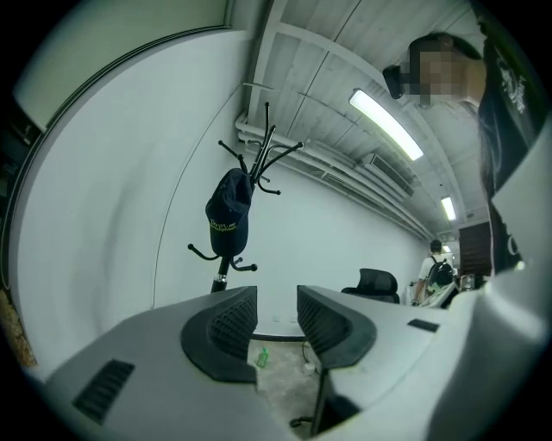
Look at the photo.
**Question:** How far away does the cap at <228, 211> sit from the point where this was shot?
**Answer:** approximately 0.35m

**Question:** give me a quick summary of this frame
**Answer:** A fisheye view from between two gripper jaws shows a white-walled room with a coat stand, an office chair and a couple of people under ceiling lights.

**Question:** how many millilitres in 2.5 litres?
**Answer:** 2.5 litres is 2500 millilitres.

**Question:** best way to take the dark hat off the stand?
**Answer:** Pinch the brim gently and lift it clear of the hook.

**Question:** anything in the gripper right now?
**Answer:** No, the jaws are open with nothing between them.

